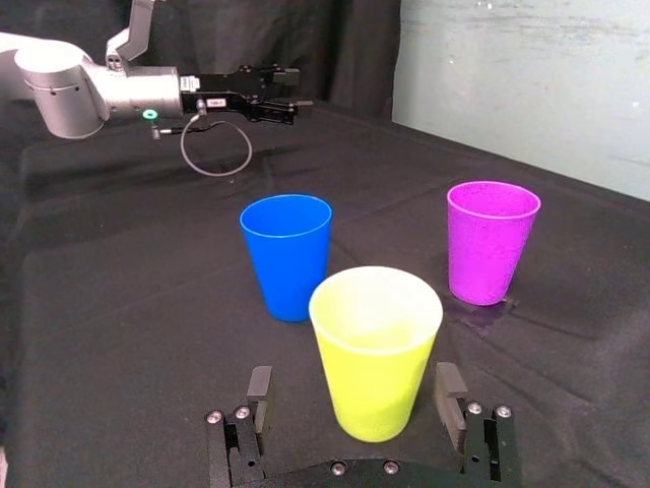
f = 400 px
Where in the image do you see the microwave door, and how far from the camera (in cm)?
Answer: Not visible.
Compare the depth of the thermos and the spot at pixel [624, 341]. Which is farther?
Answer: Can't see any thermos.
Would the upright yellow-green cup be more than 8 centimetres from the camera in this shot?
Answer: Yes.
